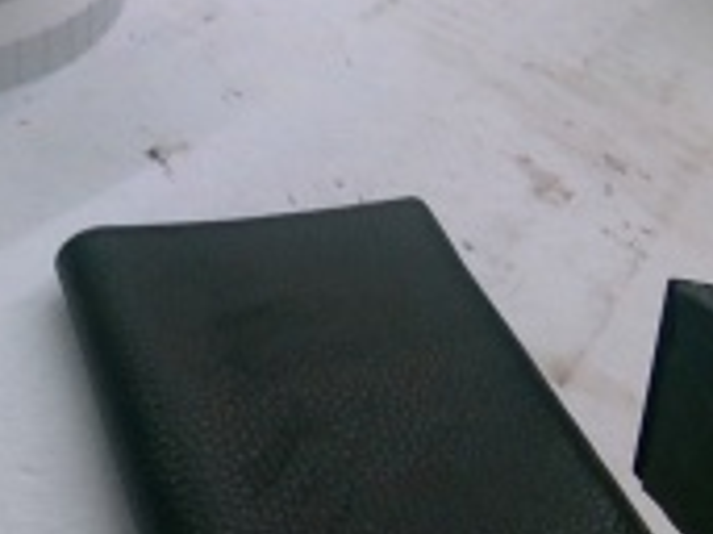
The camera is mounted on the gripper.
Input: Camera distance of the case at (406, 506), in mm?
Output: about 169 mm
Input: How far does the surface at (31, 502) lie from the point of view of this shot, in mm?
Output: about 167 mm
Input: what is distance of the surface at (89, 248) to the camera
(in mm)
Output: about 192 mm
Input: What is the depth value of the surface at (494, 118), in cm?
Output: about 30.6 cm
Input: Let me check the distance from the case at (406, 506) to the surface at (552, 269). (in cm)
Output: about 11.0 cm
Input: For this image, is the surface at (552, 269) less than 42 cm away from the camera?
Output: yes
